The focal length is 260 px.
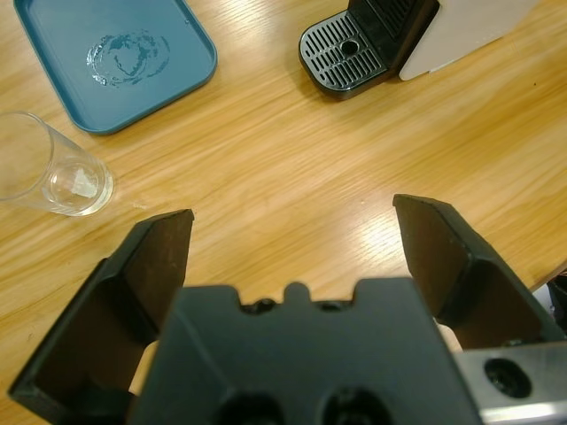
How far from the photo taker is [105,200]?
10.61 inches

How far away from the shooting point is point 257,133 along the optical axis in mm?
290

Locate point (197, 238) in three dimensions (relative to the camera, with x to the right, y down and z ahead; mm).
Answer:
(-96, 10, 273)

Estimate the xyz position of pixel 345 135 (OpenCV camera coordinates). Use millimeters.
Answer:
(64, -106, 296)

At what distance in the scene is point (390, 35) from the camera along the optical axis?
253 mm

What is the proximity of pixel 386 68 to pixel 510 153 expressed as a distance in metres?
0.177

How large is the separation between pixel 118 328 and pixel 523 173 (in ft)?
1.327

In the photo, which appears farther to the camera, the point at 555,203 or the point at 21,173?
the point at 555,203

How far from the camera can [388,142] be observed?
0.976 feet

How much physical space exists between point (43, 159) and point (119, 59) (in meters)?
0.135

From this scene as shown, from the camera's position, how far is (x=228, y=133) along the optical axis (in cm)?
28.8

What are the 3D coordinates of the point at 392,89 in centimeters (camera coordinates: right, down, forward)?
(12.0, -16.2, 30.5)

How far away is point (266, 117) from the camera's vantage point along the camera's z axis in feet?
0.961

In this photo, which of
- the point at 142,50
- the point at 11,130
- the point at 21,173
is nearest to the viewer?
the point at 11,130

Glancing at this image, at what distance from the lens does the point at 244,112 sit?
11.50 inches

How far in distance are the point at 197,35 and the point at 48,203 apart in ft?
0.772

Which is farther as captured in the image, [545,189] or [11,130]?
[545,189]

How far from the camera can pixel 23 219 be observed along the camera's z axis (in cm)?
26.5

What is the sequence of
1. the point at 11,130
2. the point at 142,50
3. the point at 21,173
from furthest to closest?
the point at 142,50, the point at 21,173, the point at 11,130

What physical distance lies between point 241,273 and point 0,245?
24.9 cm

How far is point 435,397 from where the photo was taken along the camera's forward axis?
0.039 meters

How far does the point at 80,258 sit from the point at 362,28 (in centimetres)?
37.9
